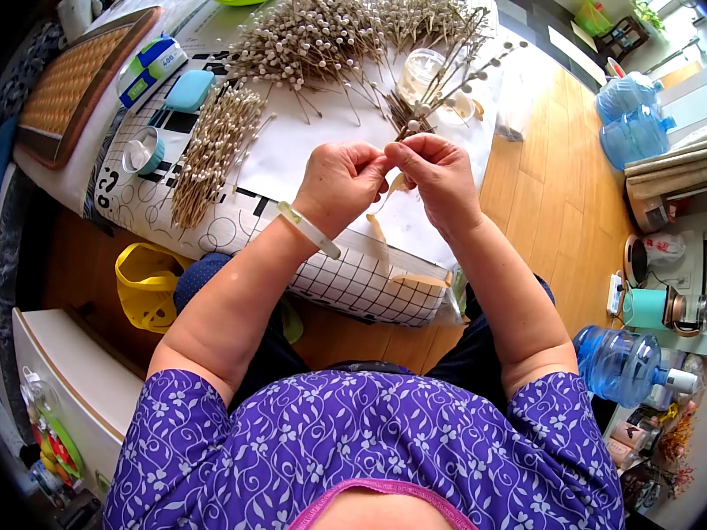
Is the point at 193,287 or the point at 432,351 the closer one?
the point at 193,287

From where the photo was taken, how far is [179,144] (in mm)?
336

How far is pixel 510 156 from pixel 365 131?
73.1 centimetres

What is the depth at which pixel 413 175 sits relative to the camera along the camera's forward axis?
0.791 ft

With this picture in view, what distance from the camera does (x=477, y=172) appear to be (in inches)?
14.79

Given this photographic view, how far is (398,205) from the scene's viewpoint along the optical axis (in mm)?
356

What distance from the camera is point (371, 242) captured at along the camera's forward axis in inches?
13.76

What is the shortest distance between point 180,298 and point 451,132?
17.54 inches

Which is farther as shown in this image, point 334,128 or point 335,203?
point 334,128

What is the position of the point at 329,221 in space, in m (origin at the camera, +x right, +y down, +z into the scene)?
(-0.021, -0.038, 0.234)

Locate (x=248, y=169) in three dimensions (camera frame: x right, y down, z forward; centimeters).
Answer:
(-14.9, -13.3, 34.4)

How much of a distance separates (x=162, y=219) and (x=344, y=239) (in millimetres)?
281

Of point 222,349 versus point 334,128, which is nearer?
point 222,349

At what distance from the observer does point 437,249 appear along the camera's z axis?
0.362 meters

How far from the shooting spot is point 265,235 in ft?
0.777

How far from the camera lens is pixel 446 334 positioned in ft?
2.498

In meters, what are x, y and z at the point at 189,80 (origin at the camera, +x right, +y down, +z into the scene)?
(-0.291, -0.316, 0.323)

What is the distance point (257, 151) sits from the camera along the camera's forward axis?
34.4cm

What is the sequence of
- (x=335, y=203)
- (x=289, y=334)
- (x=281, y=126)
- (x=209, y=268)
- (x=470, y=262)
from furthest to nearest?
(x=289, y=334) > (x=281, y=126) > (x=209, y=268) > (x=470, y=262) > (x=335, y=203)

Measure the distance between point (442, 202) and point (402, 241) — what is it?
11.9 cm

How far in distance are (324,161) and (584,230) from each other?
1142 millimetres

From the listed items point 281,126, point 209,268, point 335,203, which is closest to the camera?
point 335,203

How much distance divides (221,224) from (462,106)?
16.36 inches
